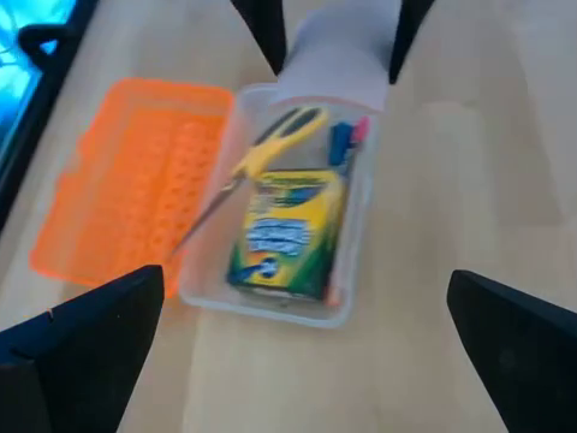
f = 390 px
- closer to camera (the crayon box at pixel (286, 230) vs point (555, 339)): Point (555, 339)
- point (140, 42) camera range: 50.3 cm
- sensor-to-case at pixel (343, 314) distance: 29.7 cm
- distance camera to the orange lid at pixel (137, 181): 38.3 cm
- measured depth of point (362, 202): 33.8 cm
